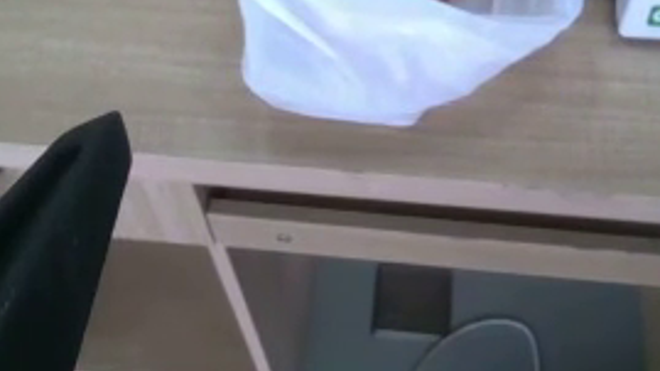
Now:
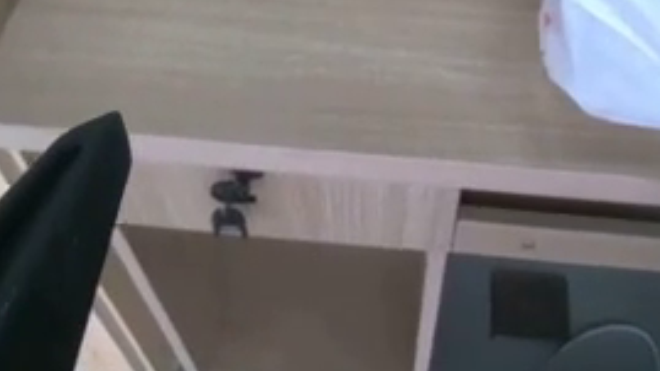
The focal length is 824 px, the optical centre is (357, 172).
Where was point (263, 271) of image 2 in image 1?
[136, 265]
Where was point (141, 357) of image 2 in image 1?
hidden
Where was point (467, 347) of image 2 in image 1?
[346, 340]
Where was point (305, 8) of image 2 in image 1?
[47, 5]
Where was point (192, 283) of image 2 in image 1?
hidden
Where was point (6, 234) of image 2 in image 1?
on the gripper
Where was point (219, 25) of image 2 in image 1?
out of view
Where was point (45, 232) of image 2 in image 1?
on the gripper
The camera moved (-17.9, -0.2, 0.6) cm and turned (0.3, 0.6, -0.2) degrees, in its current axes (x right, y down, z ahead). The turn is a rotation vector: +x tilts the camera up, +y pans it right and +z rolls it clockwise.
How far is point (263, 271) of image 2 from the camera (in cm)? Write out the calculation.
In image 1: (136, 265)
Lens distortion: small
With the camera's turn undone = (136, 265) rotated by (-0.3, -0.6, 0.2) degrees = (126, 269)
Shift in x = 126 - 263 = -137 px
Pixels from centre = 126 - 357 = -231 px
Depth = (focal length · move right - pixels from centre · move ahead) / shift = (824 · (-17.9) - (-231) · 0.6) / (-137) = (-14749.6 - (-138.6)) / (-137) = -14611 / (-137) = 106.6 cm
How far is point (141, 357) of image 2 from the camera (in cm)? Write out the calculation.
In image 1: hidden, so can't triangulate
Estimated depth ≈ 97.6 cm
